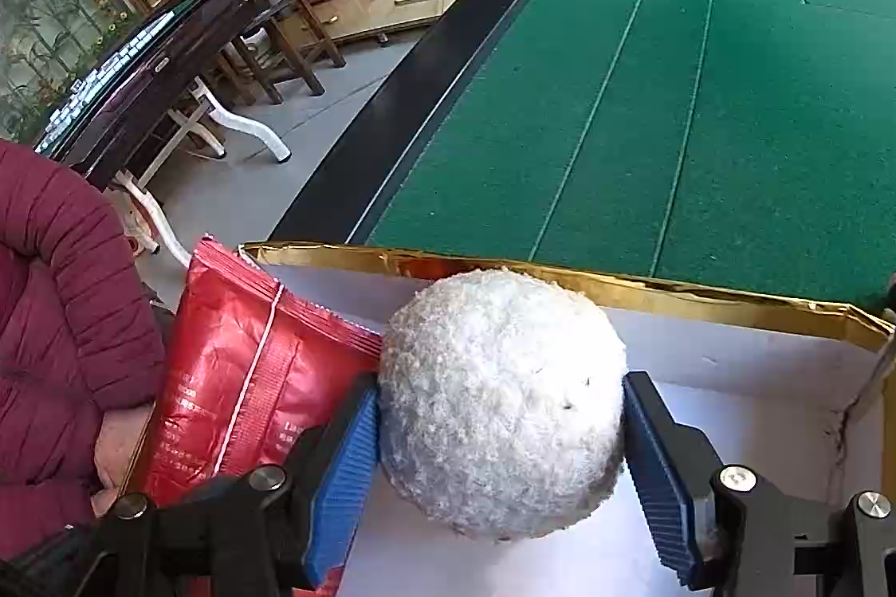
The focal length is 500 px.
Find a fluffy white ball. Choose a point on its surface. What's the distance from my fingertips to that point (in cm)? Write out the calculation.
Where the fingertips would meet: pixel (502, 399), depth ≈ 12.9 cm
Fluffy white ball: pixel (504, 371), depth ≈ 9.3 cm
Forward = object depth - fingertip depth = 9.3 - 12.9 = -3.6 cm
Right of the fingertips ≈ 0.0 cm
Down from the fingertips ≈ -1.6 cm
Distance = √(forward² + right² + down²) = √((-3.6)² + 0.0² + (-1.6)²) = 3.9 cm
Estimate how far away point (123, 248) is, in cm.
41.0
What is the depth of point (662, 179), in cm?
19.1
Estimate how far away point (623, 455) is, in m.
0.10
